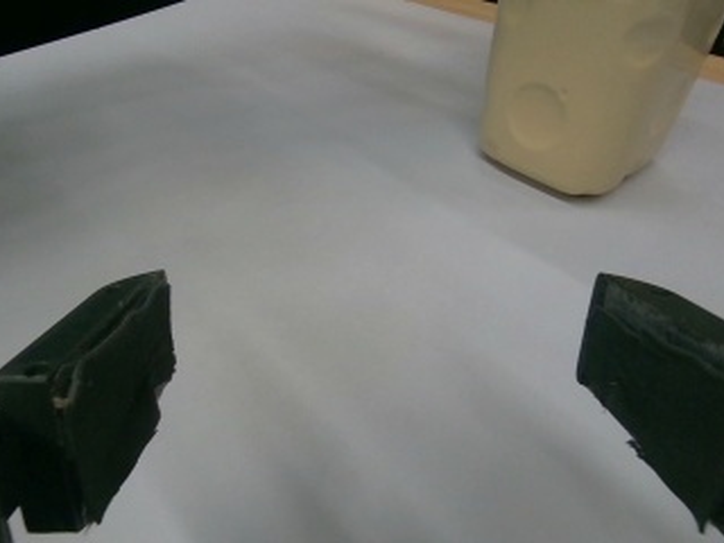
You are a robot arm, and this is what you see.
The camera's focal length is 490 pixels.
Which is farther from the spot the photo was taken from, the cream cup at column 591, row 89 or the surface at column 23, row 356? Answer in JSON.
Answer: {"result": "cream cup at column 591, row 89"}
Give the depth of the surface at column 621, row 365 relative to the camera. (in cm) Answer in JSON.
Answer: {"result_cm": 8.2}
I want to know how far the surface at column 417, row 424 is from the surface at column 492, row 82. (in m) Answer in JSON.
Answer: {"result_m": 0.182}
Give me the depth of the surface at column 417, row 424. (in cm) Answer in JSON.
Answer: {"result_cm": 18.4}
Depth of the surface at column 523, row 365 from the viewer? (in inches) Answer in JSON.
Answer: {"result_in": 7.9}
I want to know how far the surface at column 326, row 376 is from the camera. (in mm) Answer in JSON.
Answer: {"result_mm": 198}
